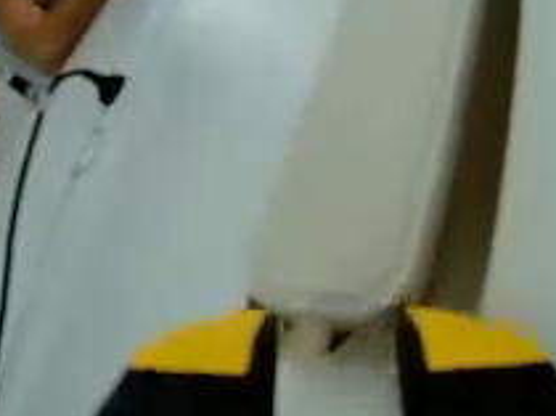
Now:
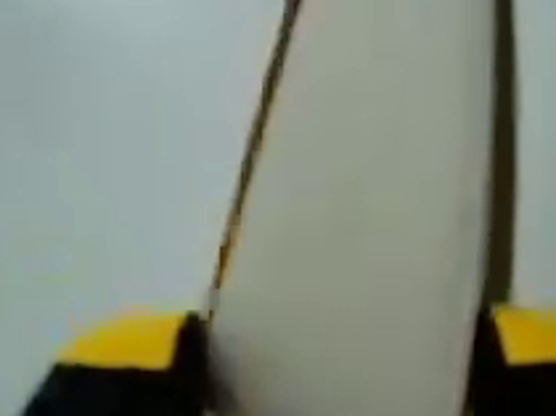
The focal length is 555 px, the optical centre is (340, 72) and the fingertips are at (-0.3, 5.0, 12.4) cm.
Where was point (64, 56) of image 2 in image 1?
[202, 92]
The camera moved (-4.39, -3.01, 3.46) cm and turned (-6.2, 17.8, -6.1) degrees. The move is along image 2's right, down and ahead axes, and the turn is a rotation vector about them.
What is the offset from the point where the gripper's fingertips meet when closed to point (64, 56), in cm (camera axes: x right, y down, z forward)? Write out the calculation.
Same point in image 1: (202, 92)
Lens distortion: too large to triangulate
Estimated depth ≈ 28.4 cm
Right of the camera ≈ -15.5 cm
Down from the camera ≈ -0.9 cm
From the fingertips = (right, down, depth) - fingertips = (-15.5, -0.9, 28.4) - (-0.3, 5.0, 12.4) = (-15.2, -5.9, 16.0) cm
Between the fingers? no
